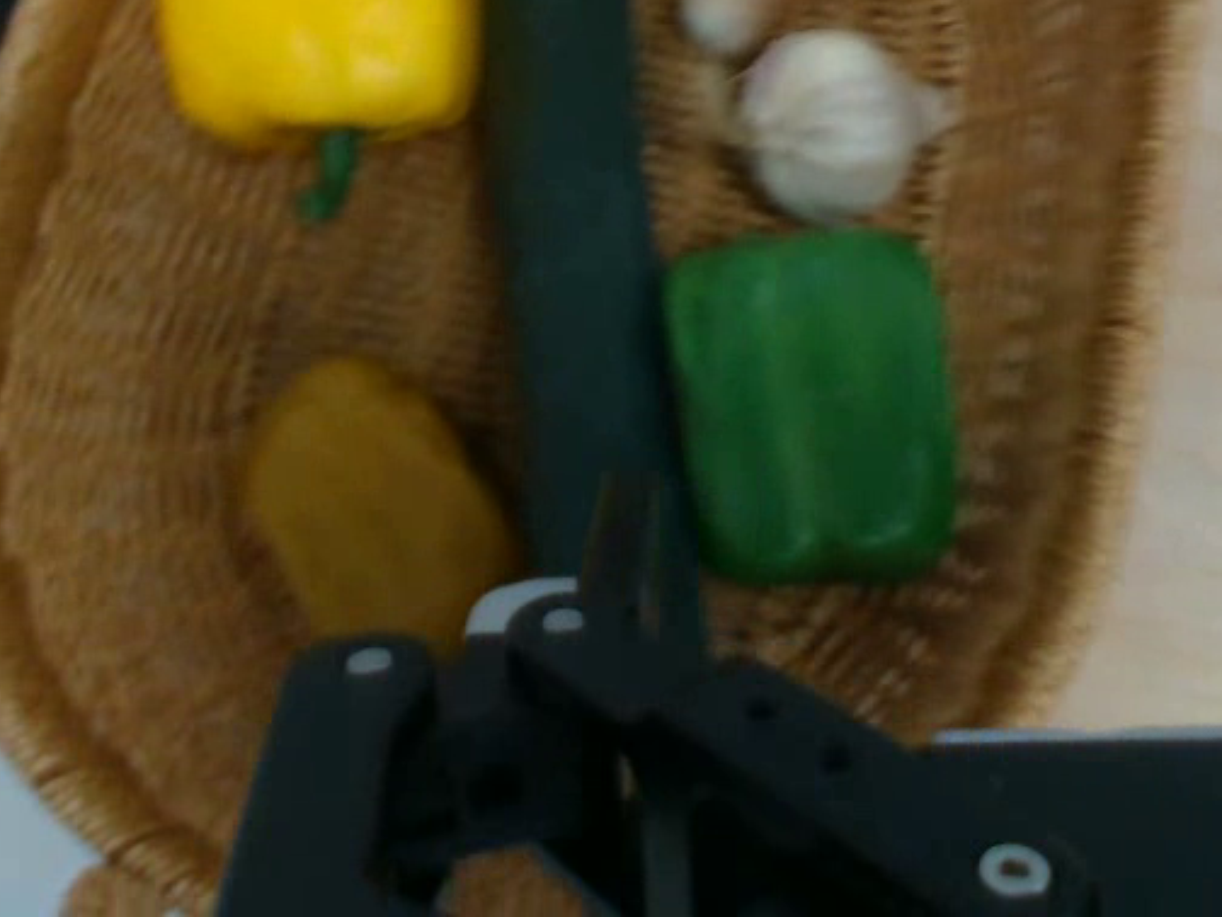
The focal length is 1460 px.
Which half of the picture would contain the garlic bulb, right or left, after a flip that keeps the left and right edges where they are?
Right.
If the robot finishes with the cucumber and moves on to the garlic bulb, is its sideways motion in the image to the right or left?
Right.
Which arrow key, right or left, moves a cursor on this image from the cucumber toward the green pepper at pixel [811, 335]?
Right.
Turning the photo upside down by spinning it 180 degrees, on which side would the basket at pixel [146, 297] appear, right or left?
Right.
